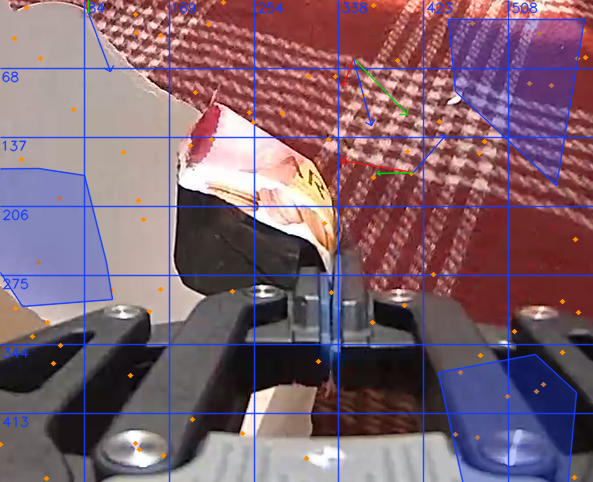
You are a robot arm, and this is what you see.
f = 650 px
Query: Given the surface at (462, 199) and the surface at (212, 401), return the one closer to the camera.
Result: the surface at (212, 401)
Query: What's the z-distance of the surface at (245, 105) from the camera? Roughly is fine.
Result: 14 inches
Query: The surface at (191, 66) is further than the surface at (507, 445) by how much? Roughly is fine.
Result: 12 inches
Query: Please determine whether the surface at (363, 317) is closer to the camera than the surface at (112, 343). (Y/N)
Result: N
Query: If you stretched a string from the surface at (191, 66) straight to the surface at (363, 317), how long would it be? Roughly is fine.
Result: 12 inches
